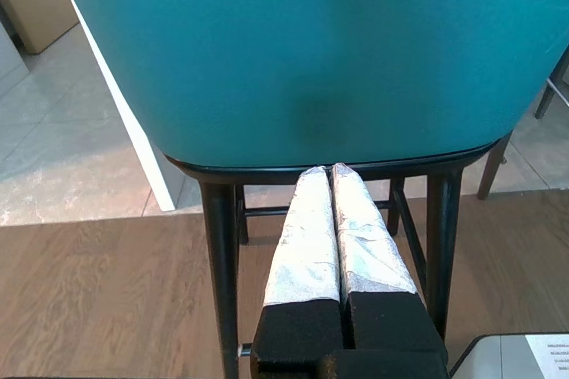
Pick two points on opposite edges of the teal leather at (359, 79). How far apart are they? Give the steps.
True size ≈ 33.6 cm
Edge pixels: (115, 79), (544, 79)
Apparent size = 544 - 115 = 429 px
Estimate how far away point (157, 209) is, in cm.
109.8
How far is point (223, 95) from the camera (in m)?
0.261
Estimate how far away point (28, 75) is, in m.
1.901
